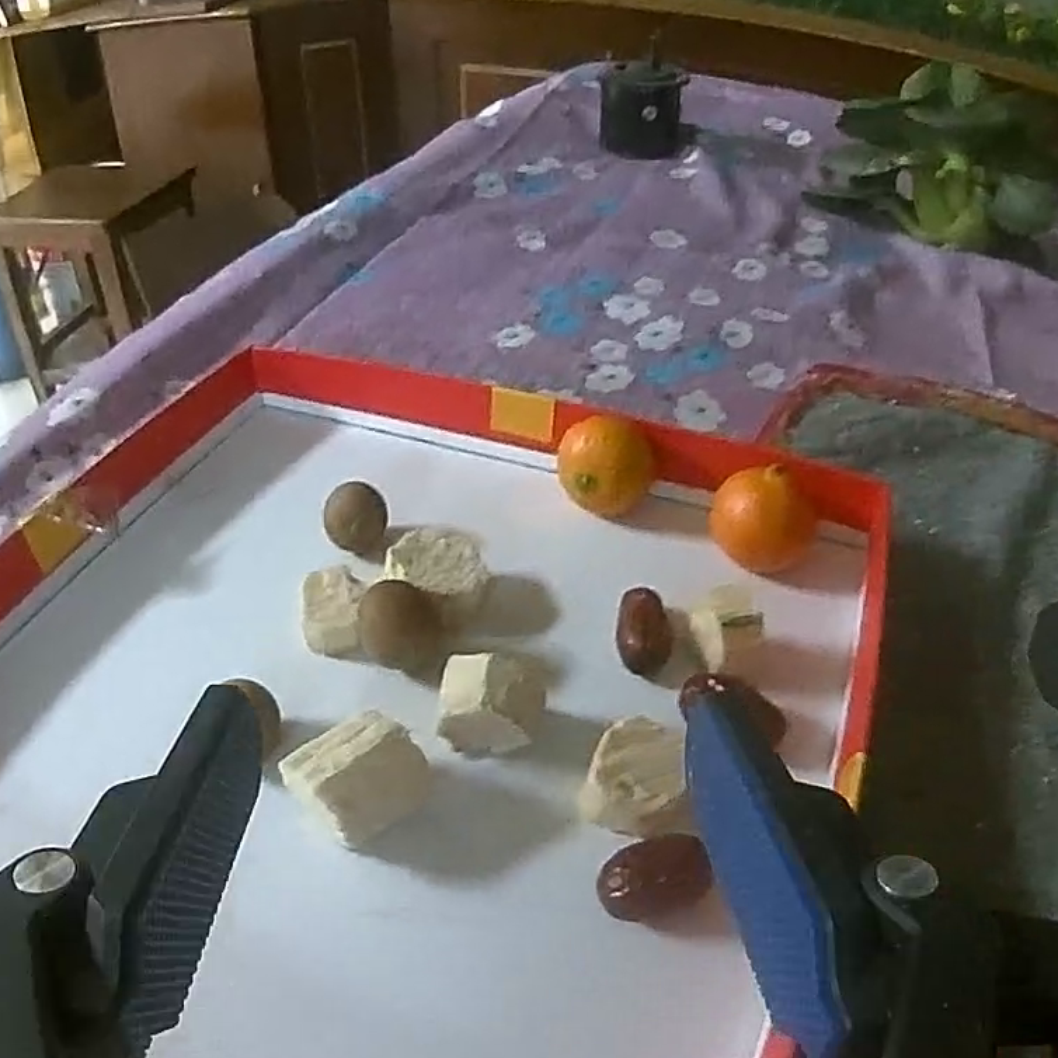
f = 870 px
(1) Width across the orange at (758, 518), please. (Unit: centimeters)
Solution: About 3.4 centimeters.
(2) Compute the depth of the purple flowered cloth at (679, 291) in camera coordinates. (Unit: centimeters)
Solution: About 43.3 centimeters.
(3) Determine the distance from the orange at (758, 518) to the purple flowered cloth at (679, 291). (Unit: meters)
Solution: About 0.211 meters.
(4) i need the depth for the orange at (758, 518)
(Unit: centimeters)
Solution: About 25.7 centimeters.
